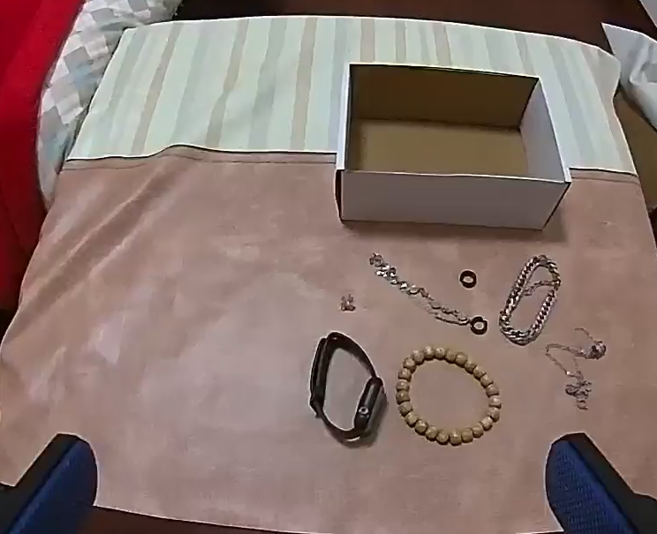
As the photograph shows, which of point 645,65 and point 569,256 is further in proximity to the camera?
point 645,65

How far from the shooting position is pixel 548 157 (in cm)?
40.9

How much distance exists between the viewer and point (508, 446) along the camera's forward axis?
35.3 cm

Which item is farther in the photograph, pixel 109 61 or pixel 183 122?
pixel 109 61

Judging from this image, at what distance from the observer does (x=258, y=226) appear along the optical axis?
1.438 feet

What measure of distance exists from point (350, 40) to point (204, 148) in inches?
8.01

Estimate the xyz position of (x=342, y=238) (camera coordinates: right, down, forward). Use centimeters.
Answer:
(1.1, -2.3, 43.2)

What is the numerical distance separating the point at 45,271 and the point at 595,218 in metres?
0.481

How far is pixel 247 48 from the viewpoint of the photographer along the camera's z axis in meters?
0.541

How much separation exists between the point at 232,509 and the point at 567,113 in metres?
0.470

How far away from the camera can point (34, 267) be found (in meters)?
0.424

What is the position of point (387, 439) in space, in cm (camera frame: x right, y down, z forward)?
(4.1, 11.9, 35.8)

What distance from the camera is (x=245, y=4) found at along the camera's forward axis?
1240mm

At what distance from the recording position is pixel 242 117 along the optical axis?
1.610 feet

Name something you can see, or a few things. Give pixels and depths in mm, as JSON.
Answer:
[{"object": "empty white cardboard box", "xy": [449, 200], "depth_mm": 406}, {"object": "pink-covered tabletop", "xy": [175, 368], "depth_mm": 384}]

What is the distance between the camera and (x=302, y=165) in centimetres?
46.6

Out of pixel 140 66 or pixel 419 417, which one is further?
pixel 140 66

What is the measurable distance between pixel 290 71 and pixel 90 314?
0.994 feet
